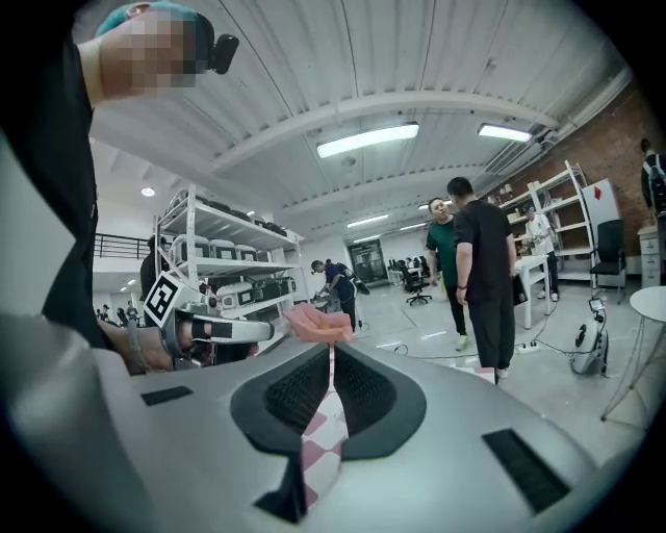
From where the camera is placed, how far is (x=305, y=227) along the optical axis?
5002 millimetres

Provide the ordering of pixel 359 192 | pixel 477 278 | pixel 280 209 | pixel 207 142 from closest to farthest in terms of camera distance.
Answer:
pixel 477 278 < pixel 207 142 < pixel 359 192 < pixel 280 209

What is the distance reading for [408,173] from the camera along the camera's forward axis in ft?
9.46

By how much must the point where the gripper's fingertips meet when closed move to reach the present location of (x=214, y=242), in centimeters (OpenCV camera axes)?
(-105.2, -26.4, 111.7)

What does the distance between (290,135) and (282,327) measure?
88.05 inches

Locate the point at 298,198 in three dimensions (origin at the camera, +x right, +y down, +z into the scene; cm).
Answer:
(-73.5, -146.5, 323.4)

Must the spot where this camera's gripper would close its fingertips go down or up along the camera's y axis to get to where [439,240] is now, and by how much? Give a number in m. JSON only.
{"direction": "up", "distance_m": 0.312}

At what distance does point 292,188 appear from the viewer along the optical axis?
2834 mm

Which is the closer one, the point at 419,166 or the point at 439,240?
the point at 439,240

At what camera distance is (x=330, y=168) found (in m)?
2.44

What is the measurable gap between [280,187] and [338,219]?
2456mm

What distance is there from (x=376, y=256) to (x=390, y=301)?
163.2 centimetres

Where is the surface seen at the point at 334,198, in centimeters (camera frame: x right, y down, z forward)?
(6.1, -147.4, 328.9)

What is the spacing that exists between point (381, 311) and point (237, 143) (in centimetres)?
415.7

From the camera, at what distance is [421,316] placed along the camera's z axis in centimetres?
269.1

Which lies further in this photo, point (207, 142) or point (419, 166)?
point (419, 166)

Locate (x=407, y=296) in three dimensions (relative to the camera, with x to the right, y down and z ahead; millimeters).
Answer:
(2291, 936, 4439)

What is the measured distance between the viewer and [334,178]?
2.77 metres

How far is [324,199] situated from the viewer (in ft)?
10.94

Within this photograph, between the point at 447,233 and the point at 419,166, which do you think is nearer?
the point at 447,233

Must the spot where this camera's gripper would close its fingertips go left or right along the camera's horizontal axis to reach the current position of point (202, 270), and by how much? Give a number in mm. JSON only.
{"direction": "left", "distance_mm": 1115}

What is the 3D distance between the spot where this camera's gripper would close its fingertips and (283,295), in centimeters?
211.6

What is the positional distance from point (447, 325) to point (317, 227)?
171.90 inches

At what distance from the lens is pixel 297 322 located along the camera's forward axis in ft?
5.34

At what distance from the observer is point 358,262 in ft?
17.65

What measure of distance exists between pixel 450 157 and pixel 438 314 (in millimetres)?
3108

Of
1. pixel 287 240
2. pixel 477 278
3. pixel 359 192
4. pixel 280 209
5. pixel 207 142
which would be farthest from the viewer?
pixel 280 209
